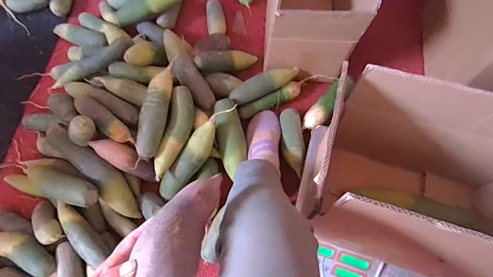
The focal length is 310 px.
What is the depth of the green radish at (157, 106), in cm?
70.4
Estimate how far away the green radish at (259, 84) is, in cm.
80.2
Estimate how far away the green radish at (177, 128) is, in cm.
71.2
